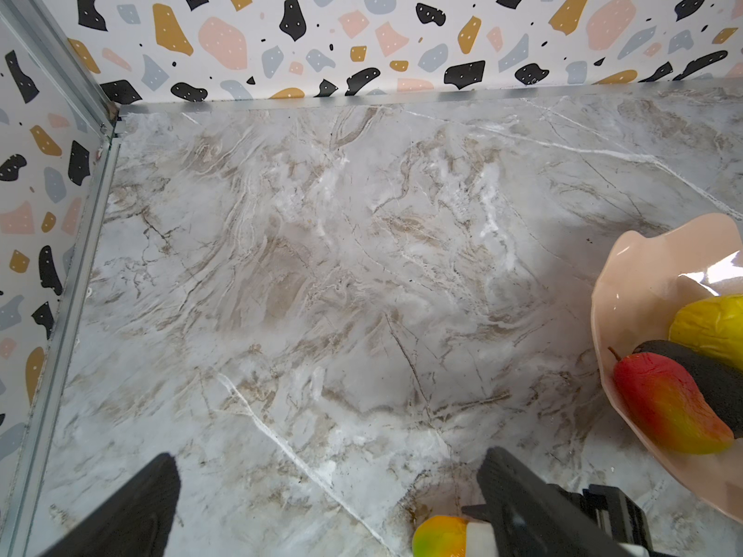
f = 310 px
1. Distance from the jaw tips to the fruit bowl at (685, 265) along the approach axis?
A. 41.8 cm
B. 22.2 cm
B. 22.2 cm
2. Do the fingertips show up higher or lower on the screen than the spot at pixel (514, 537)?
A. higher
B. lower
A. higher
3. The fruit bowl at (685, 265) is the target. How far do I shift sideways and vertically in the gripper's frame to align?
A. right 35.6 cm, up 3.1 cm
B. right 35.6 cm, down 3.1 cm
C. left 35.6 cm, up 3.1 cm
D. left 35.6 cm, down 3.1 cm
B. right 35.6 cm, down 3.1 cm
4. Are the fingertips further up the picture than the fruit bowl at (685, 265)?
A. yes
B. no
B. no
